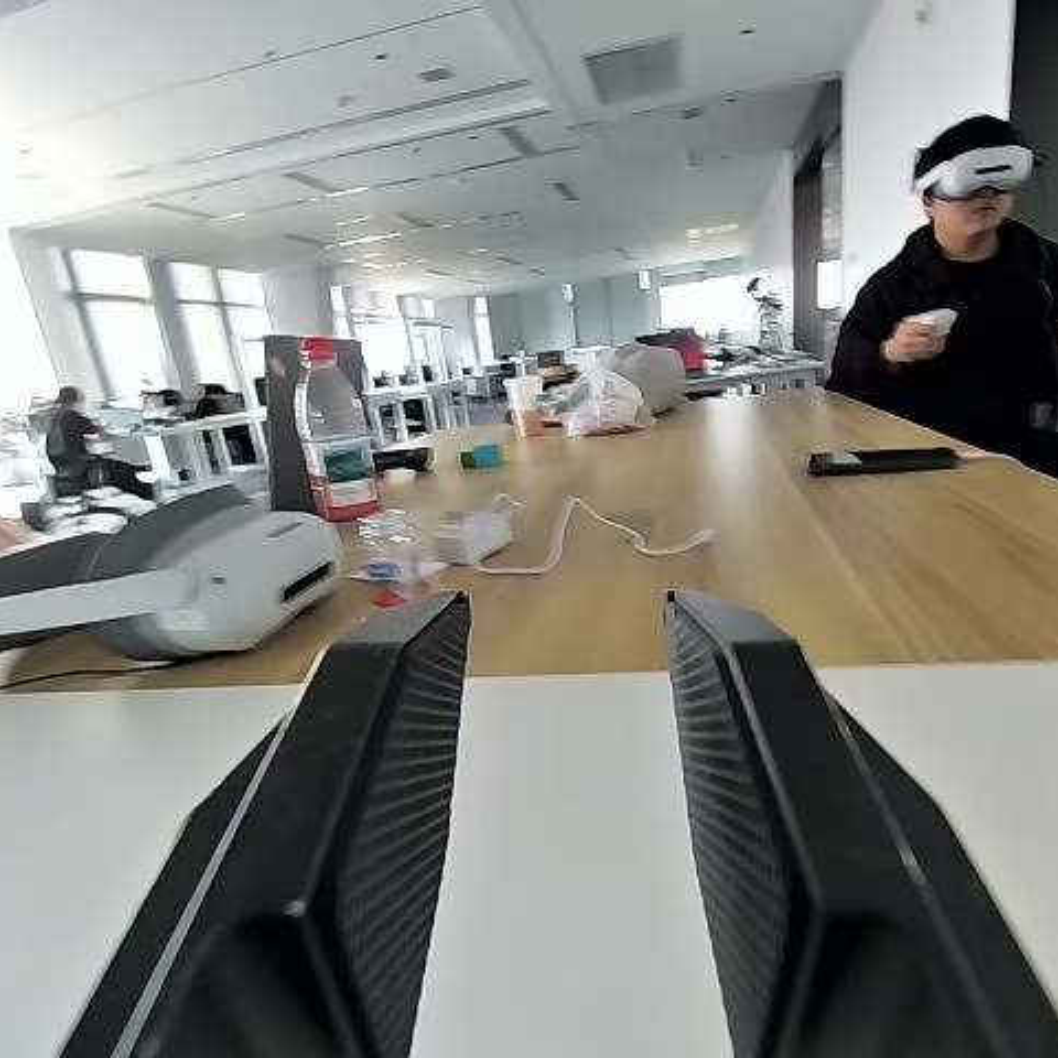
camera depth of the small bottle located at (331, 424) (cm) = 69.6
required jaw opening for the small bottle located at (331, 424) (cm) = 6.7
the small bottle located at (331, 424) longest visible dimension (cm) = 18.4
